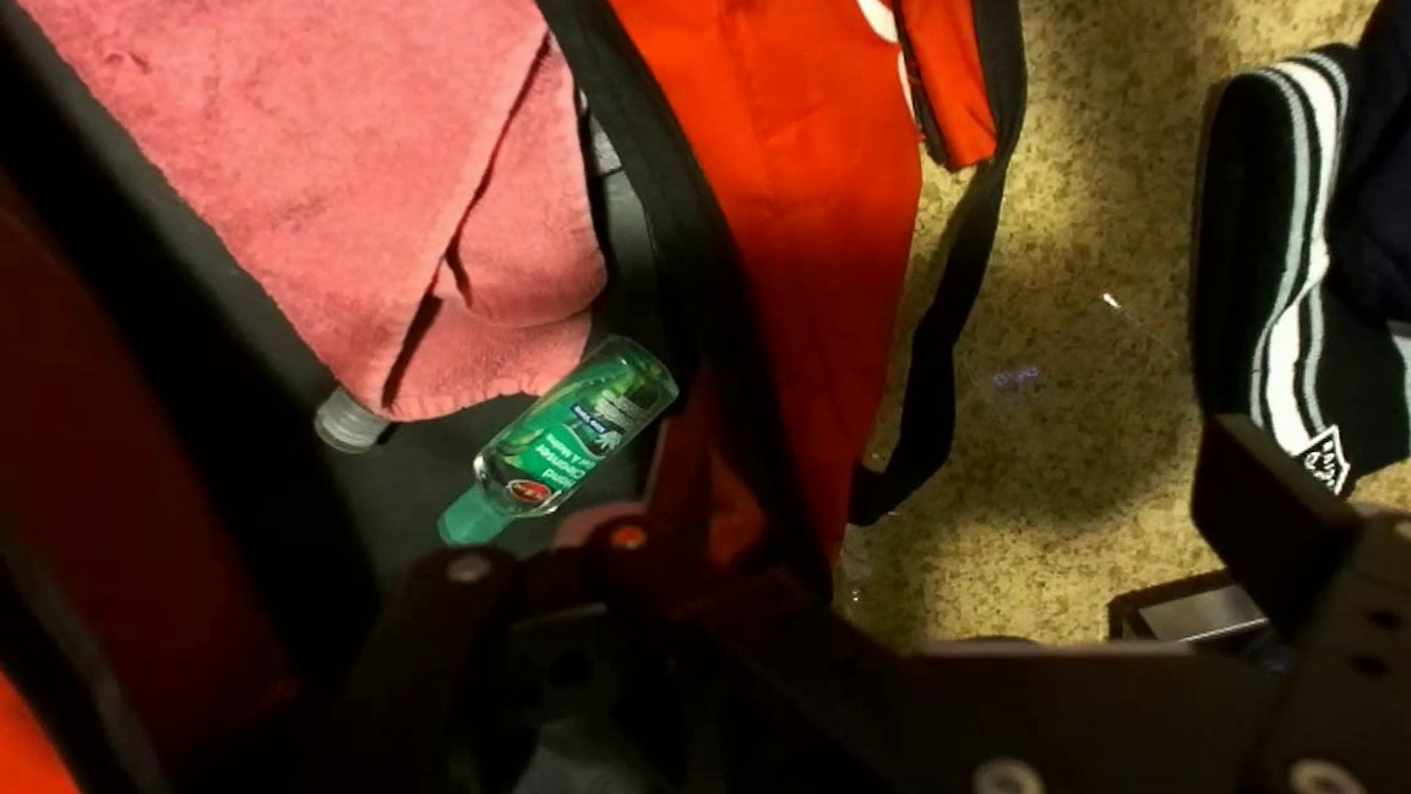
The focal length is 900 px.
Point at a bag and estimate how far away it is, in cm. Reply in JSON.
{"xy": [786, 44], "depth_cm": 26.4}
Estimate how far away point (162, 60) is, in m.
0.247
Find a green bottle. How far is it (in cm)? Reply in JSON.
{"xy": [613, 396], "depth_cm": 34.8}
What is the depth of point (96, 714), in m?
0.203
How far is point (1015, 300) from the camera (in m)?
0.393
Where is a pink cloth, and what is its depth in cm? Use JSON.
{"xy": [312, 53], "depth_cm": 26.4}
